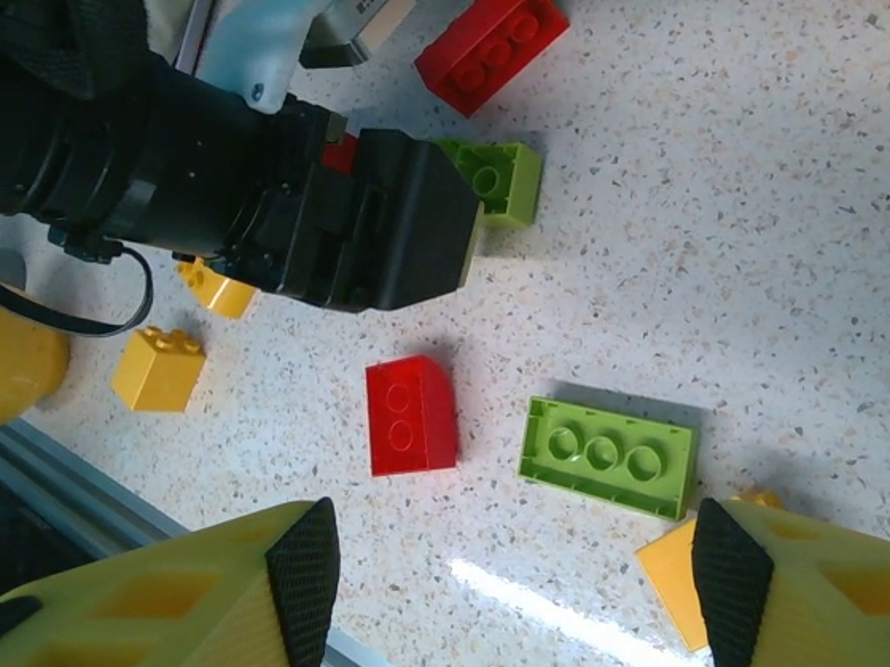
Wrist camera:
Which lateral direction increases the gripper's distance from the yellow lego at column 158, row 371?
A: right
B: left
A

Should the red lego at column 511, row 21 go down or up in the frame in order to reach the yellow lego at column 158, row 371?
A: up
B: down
B

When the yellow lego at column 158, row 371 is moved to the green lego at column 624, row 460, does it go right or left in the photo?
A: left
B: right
B

